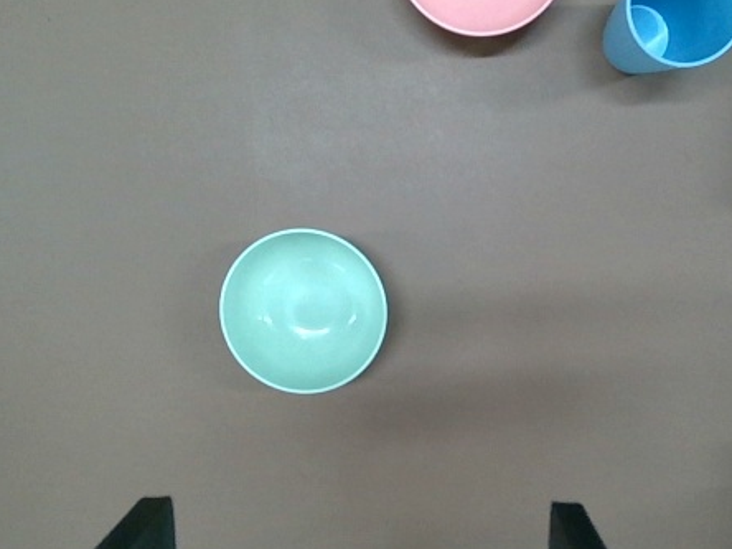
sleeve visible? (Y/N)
N
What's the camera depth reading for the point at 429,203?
Seen from the camera, the point at 429,203 lies at a depth of 54.8 cm.
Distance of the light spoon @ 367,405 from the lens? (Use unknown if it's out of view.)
unknown
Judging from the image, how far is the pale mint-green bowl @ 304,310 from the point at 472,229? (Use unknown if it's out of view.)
The distance from the pale mint-green bowl @ 304,310 to the point at 472,229 is 16.1 cm.
